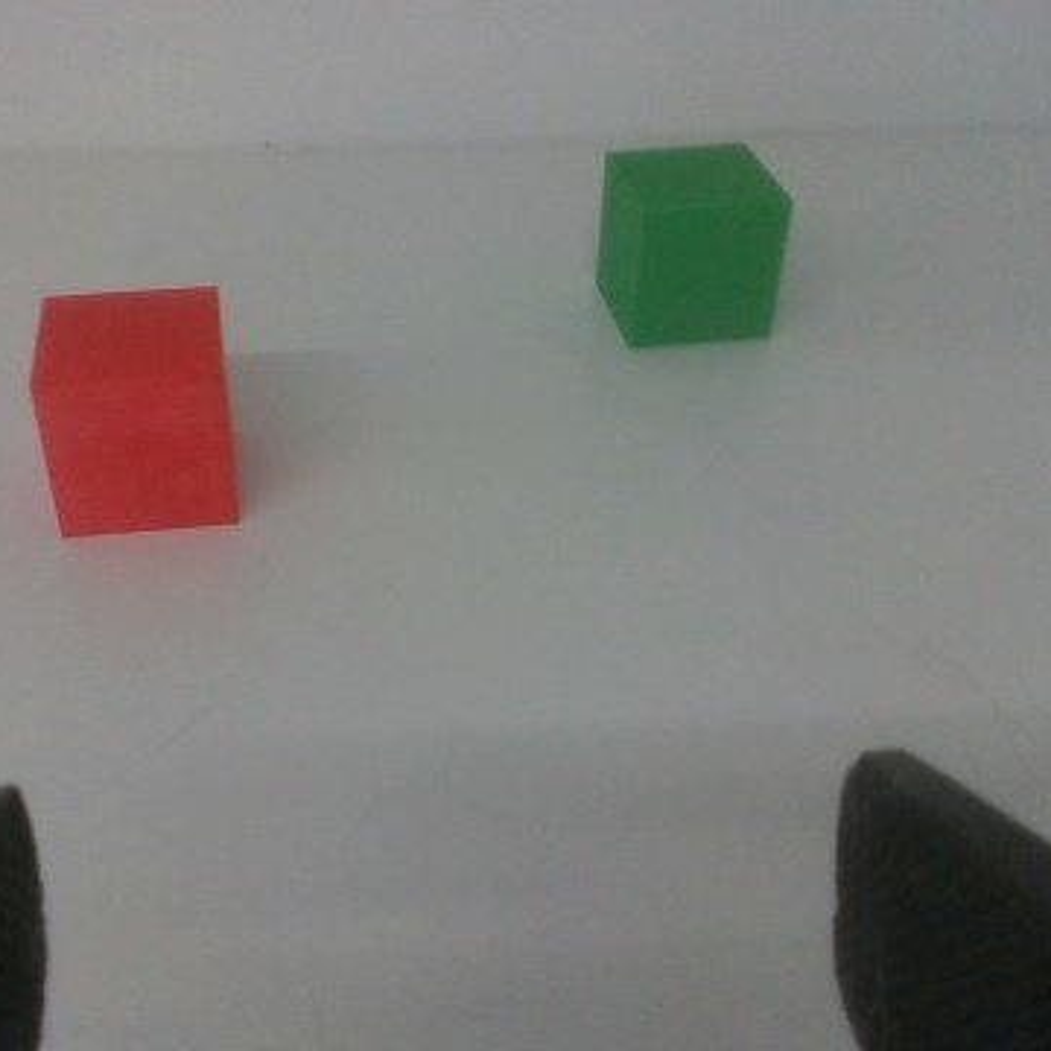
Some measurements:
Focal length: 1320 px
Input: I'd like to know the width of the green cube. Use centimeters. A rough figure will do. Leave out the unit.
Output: 6
